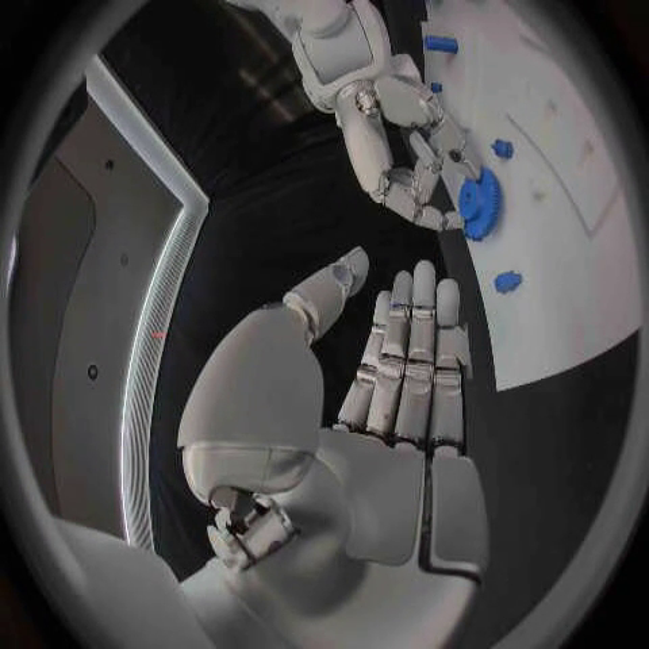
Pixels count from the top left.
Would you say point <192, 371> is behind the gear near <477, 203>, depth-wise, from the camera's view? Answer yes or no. yes
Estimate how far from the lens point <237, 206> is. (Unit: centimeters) I'd estimate 138.5 cm.
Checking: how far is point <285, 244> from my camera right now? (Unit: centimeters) Roughly 100.9 cm from the viewpoint.
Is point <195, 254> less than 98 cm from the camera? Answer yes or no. no
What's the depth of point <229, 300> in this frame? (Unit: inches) That's 41.7 in.
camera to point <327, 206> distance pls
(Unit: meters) I'd say 0.977 m.
